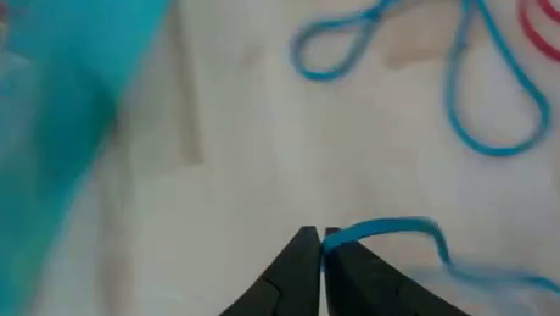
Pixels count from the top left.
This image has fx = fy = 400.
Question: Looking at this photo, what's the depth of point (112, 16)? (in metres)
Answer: 0.184 m.

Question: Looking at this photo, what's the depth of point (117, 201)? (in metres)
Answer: 0.191 m.

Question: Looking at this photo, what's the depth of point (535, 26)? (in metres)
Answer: 0.146 m.

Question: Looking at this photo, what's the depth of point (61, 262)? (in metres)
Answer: 0.194 m.

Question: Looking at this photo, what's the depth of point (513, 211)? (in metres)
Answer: 0.134 m.

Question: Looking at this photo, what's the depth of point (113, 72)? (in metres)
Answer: 0.195 m.

